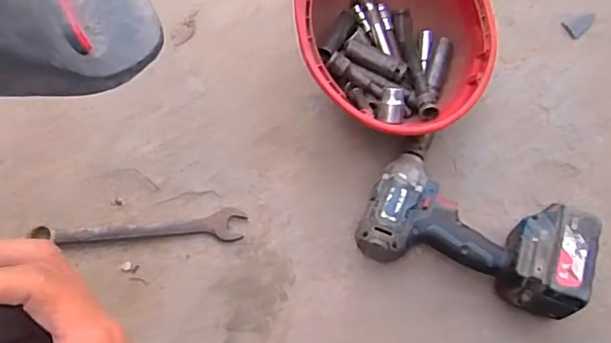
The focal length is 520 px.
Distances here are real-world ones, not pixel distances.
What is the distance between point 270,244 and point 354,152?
0.532ft

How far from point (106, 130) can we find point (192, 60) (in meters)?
0.15

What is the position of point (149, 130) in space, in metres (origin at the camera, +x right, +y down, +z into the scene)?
(-0.201, -0.053, 0.671)

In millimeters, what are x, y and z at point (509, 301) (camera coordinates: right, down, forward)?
(226, 144, 578)

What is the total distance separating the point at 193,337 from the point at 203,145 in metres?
0.24

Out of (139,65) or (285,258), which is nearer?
(139,65)

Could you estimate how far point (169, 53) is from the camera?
71.4cm

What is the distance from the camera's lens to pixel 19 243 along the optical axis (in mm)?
267

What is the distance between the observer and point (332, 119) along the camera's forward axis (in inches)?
27.09

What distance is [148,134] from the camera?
26.36 inches

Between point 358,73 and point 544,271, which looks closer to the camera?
point 544,271

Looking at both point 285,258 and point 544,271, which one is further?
point 285,258

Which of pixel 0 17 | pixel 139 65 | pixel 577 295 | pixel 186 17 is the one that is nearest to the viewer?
pixel 0 17

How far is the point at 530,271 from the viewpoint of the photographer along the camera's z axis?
0.54 metres

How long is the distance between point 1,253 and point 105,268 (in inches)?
13.67

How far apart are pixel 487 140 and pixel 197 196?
0.38m

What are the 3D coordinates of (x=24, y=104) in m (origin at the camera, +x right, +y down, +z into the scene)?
(-0.366, -0.087, 0.677)

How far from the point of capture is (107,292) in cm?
58.4

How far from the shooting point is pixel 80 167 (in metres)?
0.65

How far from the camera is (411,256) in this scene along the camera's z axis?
617 mm

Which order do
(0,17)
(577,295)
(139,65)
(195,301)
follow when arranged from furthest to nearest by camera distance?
(195,301) > (577,295) > (139,65) > (0,17)

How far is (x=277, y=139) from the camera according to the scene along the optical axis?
682 millimetres

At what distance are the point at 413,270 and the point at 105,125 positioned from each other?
1.407ft
